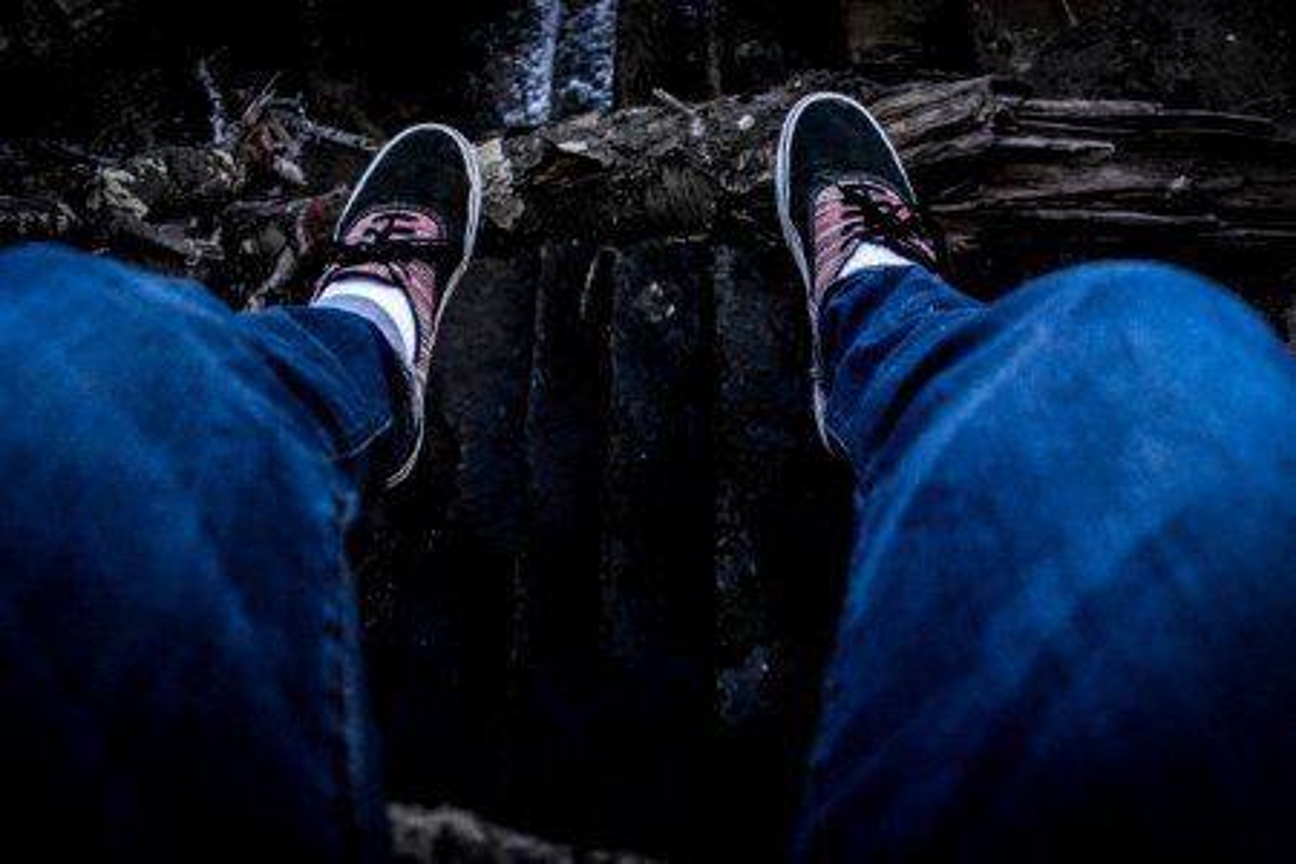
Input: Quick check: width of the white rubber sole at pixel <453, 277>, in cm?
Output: about 10.3 cm
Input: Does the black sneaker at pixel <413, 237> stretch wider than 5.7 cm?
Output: yes
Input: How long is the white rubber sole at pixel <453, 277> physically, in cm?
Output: about 27.1 cm
